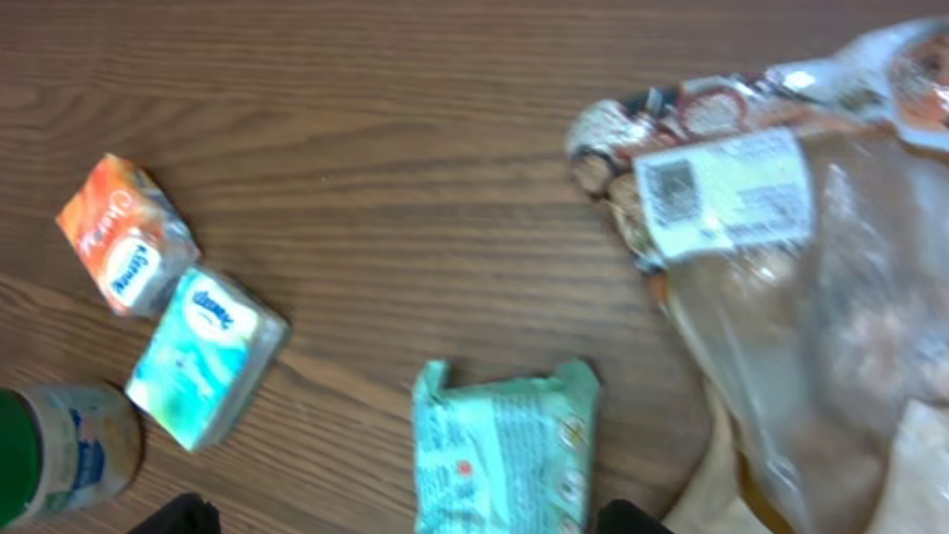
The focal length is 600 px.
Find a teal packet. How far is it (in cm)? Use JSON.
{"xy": [503, 432], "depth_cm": 21.8}
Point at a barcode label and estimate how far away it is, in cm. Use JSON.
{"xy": [726, 200], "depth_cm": 19.0}
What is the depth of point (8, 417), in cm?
26.2
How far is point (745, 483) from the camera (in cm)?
19.5
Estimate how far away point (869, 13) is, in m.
0.213
